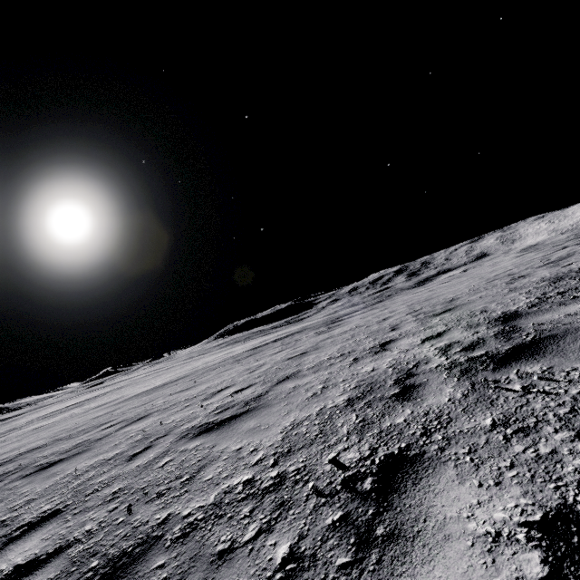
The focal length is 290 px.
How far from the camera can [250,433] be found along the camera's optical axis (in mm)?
3730

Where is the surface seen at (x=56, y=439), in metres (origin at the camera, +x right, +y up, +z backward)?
(-7.15, -4.57, -8.89)

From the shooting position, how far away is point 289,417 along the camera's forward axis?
3799 mm

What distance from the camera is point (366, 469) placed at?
2236 millimetres

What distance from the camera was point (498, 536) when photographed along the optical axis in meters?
1.41

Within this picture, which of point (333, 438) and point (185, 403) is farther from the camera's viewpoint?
point (185, 403)

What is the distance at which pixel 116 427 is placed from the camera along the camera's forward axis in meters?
7.29

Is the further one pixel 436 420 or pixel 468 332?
pixel 468 332

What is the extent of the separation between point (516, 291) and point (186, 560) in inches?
304

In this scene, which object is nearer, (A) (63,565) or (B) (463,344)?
(A) (63,565)

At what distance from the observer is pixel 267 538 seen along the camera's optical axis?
192 cm

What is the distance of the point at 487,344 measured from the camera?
3.86m

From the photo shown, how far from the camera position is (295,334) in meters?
17.6

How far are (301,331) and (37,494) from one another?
51.2 ft

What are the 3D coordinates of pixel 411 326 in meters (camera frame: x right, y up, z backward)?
(2.86, -0.86, -6.80)

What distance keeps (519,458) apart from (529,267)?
433 inches

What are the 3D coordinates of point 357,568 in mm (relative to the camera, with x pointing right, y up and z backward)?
(350, -1445, -1504)

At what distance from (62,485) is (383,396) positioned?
4.92 m

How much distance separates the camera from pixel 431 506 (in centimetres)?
171

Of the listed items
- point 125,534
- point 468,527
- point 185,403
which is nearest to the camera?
point 468,527

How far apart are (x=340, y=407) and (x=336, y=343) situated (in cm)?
476

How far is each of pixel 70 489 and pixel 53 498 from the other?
0.20 meters

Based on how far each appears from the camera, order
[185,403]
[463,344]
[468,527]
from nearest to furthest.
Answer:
1. [468,527]
2. [463,344]
3. [185,403]
